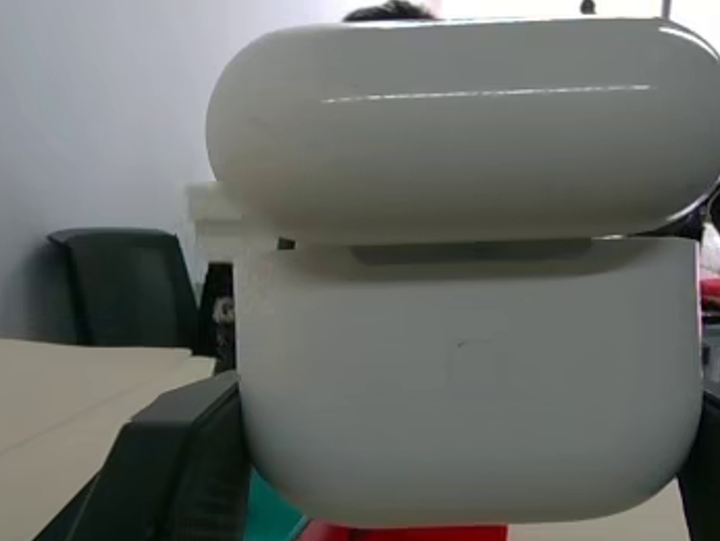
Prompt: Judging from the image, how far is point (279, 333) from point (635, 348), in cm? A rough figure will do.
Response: 4 cm.

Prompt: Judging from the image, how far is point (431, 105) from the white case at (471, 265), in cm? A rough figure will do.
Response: 2 cm.

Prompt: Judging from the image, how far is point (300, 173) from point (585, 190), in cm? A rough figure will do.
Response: 3 cm.

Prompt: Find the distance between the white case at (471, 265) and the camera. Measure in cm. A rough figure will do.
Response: 9 cm.

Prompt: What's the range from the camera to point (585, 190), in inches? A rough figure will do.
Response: 3 in.

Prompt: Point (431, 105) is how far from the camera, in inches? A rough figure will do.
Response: 3 in.

